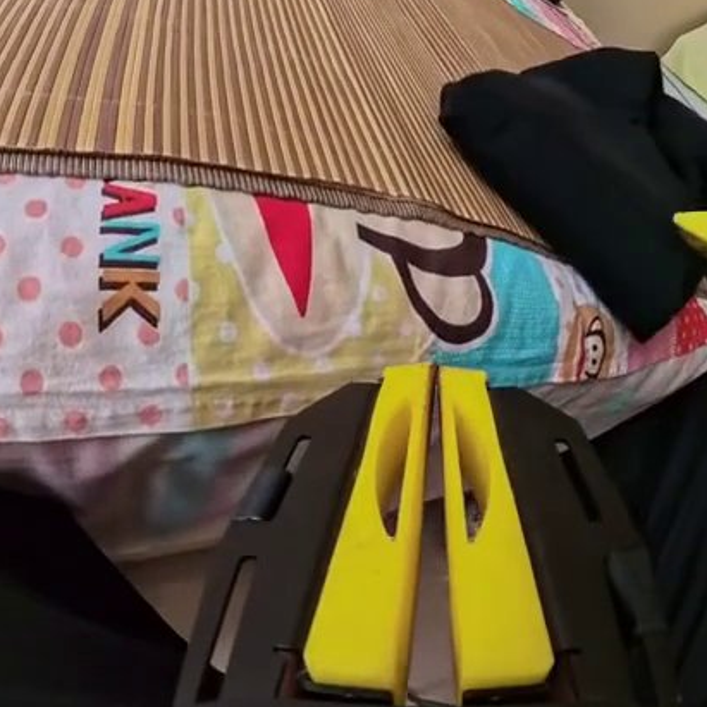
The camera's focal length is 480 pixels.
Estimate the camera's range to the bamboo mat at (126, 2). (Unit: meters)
0.272 meters.

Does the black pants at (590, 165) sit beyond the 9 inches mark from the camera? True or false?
True.

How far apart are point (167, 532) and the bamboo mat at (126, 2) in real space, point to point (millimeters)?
351 millimeters.

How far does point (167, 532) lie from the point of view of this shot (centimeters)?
28.5 centimeters.

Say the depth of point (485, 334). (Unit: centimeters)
28.6 centimeters.

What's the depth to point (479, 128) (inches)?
13.2 inches.

